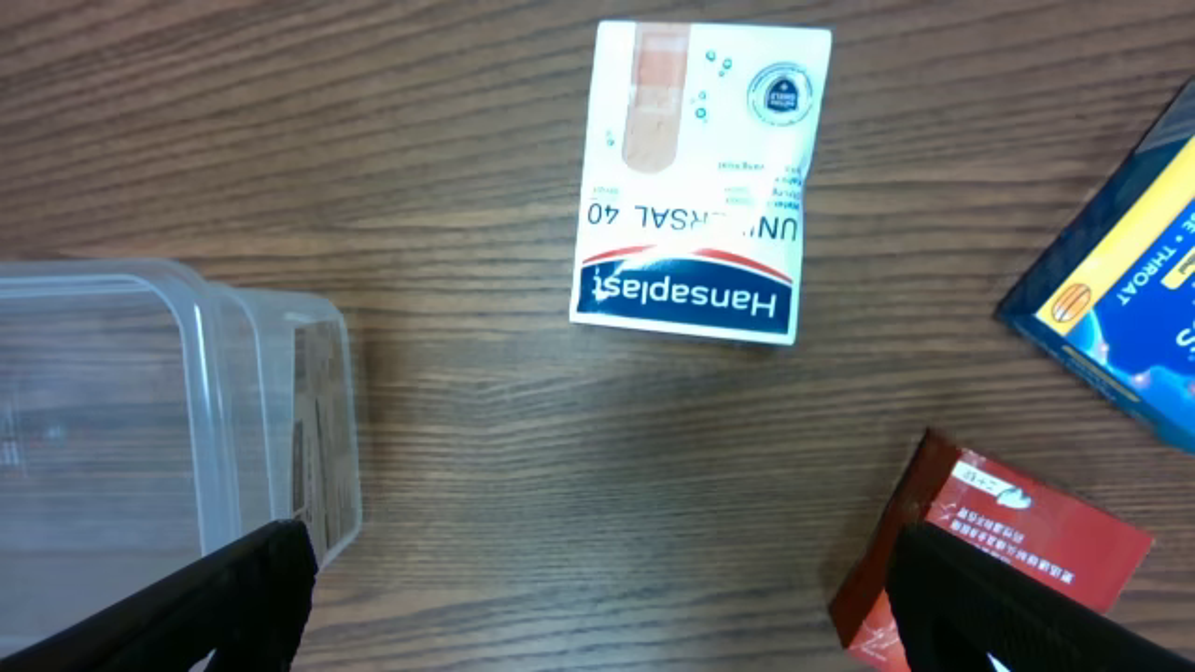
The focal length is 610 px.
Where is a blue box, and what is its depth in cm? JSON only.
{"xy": [1102, 301], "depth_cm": 20.2}
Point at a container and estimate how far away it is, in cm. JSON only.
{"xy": [118, 344], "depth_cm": 27.9}
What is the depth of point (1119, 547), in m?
0.21
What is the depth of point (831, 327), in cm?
24.1
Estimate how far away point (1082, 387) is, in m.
0.23
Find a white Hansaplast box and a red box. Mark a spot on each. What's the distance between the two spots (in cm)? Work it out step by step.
White Hansaplast box: pixel (706, 90), depth: about 20.6 cm
Red box: pixel (1027, 523), depth: about 20.9 cm
Gap in the image plane: about 18.7 cm
Depth gap = 20.9 - 20.6 = 0.3 cm
Distance = sqrt(gap in the image plane^2 + depth gap^2) = sqrt(18.7^2 + 0.3^2) = 18.7 cm
